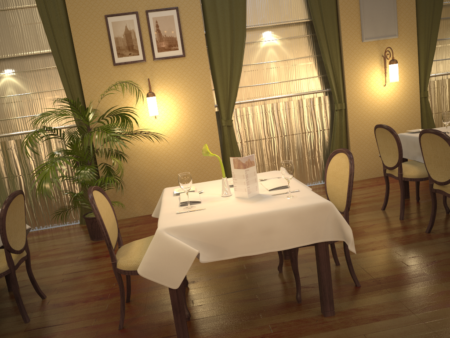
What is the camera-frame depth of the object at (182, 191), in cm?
298.0
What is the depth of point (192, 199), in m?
2.702
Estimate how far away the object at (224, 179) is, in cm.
269.1
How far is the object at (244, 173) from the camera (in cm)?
257.3
